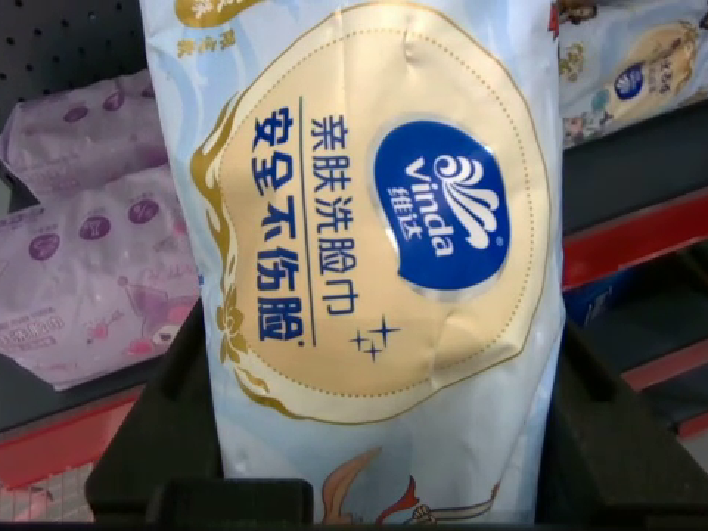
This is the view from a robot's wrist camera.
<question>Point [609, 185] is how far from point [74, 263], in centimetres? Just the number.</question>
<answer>39.4</answer>
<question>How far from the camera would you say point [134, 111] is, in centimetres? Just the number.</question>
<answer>36.5</answer>
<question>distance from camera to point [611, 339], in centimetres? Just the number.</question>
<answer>75.8</answer>
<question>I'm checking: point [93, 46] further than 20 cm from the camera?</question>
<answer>yes</answer>
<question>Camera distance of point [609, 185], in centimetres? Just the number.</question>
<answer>39.3</answer>
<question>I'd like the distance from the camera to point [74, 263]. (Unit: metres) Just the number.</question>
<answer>0.277</answer>
